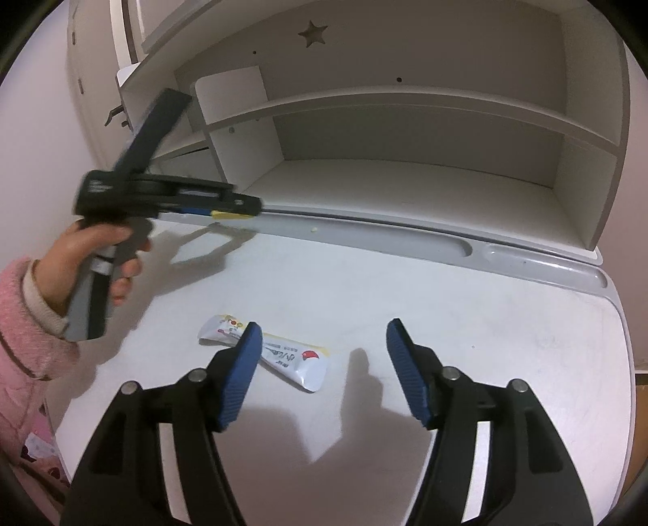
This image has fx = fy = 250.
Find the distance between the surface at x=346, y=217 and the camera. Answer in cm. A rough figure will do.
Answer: 27 cm
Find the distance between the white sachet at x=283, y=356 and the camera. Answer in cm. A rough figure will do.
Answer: 15 cm
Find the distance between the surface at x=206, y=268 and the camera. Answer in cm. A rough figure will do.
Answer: 25 cm
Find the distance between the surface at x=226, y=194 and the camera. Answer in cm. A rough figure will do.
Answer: 20 cm
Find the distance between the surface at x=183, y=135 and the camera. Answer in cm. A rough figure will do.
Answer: 47 cm
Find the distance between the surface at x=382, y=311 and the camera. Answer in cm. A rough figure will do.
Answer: 17 cm
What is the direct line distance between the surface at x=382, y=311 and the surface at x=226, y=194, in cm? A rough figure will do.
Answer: 16 cm
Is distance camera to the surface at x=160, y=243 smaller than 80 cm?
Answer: Yes
